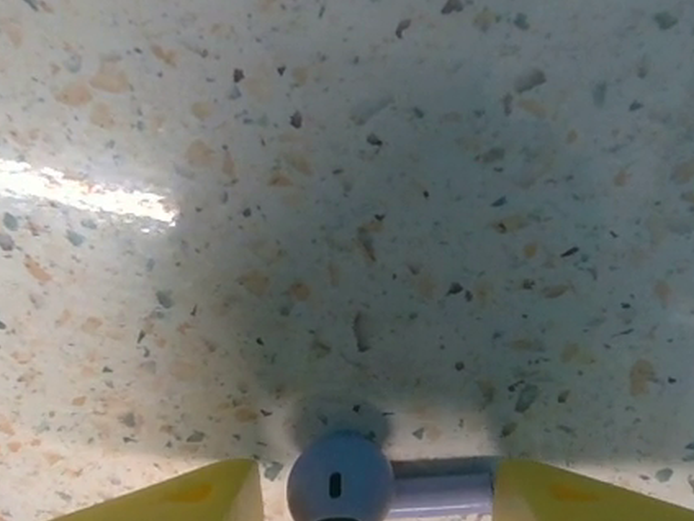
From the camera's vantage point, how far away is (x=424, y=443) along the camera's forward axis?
0.098 m

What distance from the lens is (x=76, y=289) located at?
90 mm

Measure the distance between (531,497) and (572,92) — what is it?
0.158 ft

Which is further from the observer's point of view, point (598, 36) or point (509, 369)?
point (509, 369)

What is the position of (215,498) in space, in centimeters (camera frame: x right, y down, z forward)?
(-1.6, 2.9, 7.8)

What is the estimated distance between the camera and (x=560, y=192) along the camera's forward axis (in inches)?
3.11

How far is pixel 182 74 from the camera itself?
7.6 cm

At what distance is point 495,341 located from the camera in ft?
0.293

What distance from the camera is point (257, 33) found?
73 mm

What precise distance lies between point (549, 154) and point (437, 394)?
0.038 m

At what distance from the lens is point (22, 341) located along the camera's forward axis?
9.4cm

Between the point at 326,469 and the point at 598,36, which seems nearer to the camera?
the point at 598,36

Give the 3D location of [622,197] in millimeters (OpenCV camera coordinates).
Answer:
(35, -8, 79)

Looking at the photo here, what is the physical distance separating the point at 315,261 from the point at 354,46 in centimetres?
2.8

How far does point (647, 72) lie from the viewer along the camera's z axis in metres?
0.072

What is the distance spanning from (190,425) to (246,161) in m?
0.044

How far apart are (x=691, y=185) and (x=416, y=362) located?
4.3 centimetres

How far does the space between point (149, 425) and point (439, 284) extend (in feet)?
0.165

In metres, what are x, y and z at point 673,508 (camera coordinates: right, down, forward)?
(0.037, 0.028, 0.072)

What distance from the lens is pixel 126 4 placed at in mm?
72
